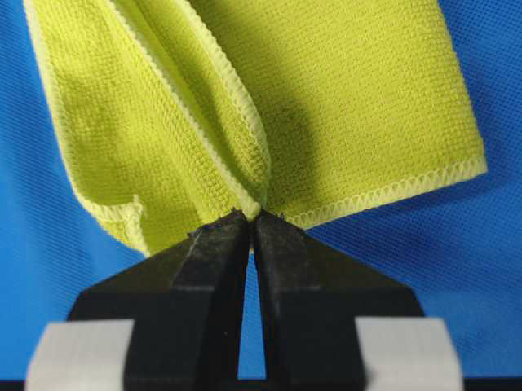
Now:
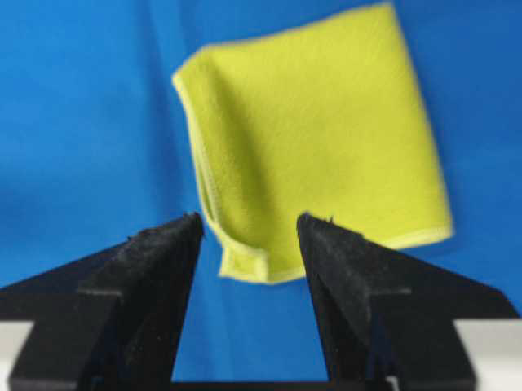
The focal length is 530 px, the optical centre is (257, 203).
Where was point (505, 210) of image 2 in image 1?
out of view
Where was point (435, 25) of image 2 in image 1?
out of view
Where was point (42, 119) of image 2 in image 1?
out of view
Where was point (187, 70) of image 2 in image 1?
out of view
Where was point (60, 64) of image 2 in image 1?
out of view
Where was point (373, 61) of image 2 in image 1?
out of view
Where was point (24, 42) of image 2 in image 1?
out of view
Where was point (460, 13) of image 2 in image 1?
out of view
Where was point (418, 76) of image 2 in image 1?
out of view
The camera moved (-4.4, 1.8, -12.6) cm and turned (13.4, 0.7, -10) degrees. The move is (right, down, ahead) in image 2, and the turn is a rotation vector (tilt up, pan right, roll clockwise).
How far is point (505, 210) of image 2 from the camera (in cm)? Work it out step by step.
Same point in image 1: out of view, so can't triangulate
Depth: about 31.3 cm
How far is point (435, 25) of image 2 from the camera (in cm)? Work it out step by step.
Same point in image 1: out of view, so can't triangulate
Depth: about 34.2 cm
